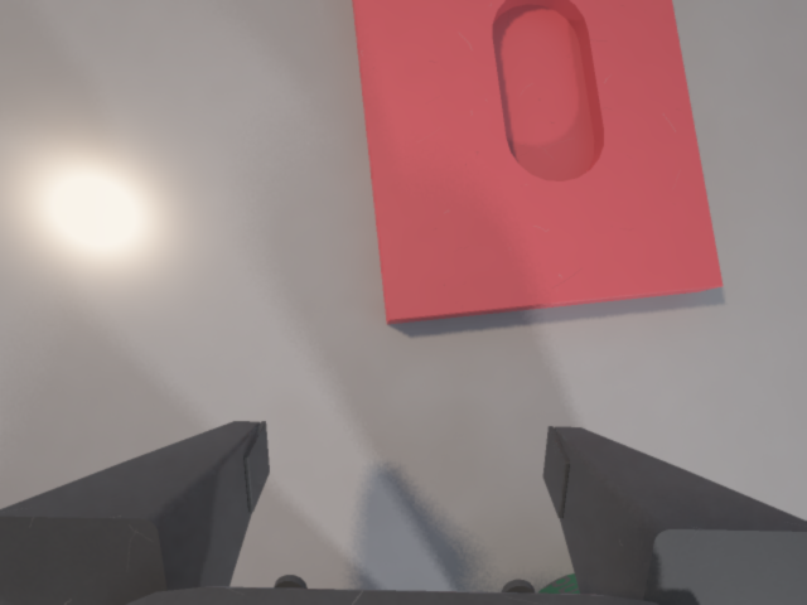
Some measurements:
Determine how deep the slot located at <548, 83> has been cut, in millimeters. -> about 9 mm
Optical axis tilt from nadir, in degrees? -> about 8 degrees
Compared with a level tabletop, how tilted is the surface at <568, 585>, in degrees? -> about 88 degrees
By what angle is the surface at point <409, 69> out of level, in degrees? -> about 0 degrees
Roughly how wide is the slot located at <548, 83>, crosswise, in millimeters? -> about 39 mm
